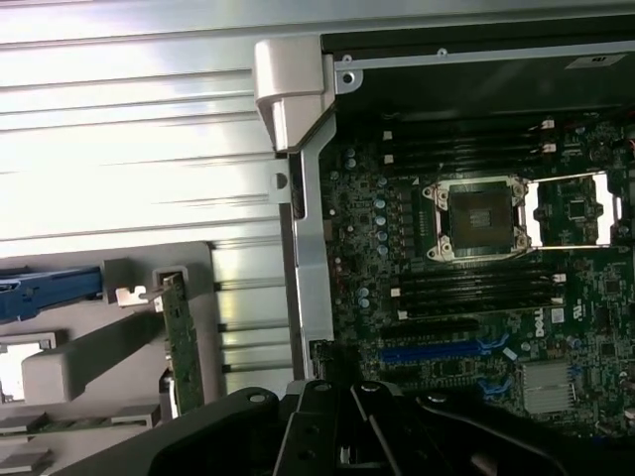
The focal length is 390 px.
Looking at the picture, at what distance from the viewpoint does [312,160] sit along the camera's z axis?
21.8 cm

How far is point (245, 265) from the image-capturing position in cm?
37.2

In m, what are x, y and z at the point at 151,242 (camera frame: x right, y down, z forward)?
(-0.157, 0.000, 0.371)

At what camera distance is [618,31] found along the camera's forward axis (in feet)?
0.710

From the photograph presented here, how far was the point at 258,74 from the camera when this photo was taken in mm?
206

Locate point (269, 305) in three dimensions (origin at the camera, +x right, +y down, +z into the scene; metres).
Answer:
(-0.045, 0.060, 0.373)

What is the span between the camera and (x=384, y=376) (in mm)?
355

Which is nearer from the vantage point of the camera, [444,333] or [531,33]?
[531,33]

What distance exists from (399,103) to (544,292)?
0.708 feet

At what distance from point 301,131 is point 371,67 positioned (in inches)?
1.95

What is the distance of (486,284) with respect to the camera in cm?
35.5

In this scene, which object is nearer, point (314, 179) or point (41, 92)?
point (314, 179)

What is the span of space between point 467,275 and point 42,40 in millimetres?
454

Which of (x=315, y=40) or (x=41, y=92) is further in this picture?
(x=41, y=92)

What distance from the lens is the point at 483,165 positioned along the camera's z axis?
35.3 centimetres

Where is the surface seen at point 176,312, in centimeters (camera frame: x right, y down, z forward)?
(-11.0, 5.5, 30.5)

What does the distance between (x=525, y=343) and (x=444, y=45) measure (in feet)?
0.920

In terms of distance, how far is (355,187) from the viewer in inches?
13.87

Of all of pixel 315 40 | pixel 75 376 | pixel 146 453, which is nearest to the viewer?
pixel 146 453

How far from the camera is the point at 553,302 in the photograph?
1.124 feet

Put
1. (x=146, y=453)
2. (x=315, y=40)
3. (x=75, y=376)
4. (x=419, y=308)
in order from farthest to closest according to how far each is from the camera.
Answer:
(x=419, y=308)
(x=75, y=376)
(x=315, y=40)
(x=146, y=453)

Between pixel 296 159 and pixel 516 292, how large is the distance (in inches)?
10.02

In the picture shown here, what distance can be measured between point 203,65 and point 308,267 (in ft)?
0.859
